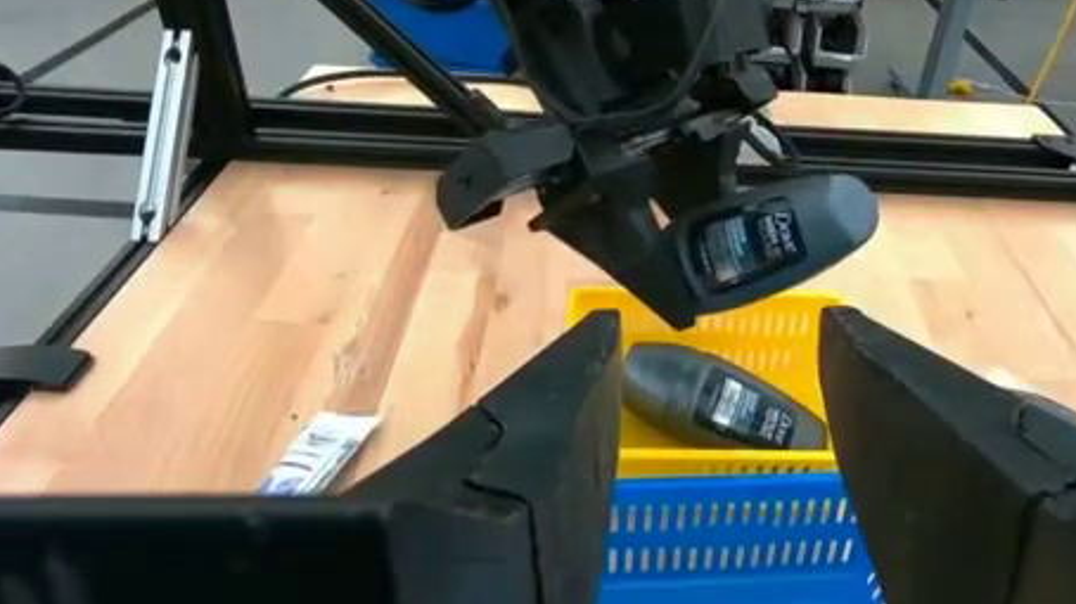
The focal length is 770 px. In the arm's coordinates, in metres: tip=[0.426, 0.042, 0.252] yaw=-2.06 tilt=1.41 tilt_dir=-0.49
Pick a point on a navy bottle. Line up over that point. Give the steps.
Navy bottle: pixel (757, 240)
Spot straight below the gripper: below the picture
Gap right in the picture ≈ 0.037 m
Gap up in the picture ≈ 0.165 m
Picture right, in the arm's axes = (cos(yaw), sin(yaw)) = (cos(-2.06), sin(-2.06)) = (-0.470, -0.883)
Picture up, in the arm's axes = (-sin(yaw), cos(yaw)) = (0.883, -0.470)
Move = gap right * picture right + gap up * picture up = 0.037 * (-0.470, -0.883) + 0.165 * (0.883, -0.470) = (0.128, -0.110) m
Target = tip + move = (0.426, 0.042) + (0.128, -0.110) = (0.554, -0.068) m
Distance to move = sqrt(0.128^2 + (-0.110)^2) = 0.169 m
Lined up to begin with (within 0.02 m)? 0.169 >= 0.02, so no
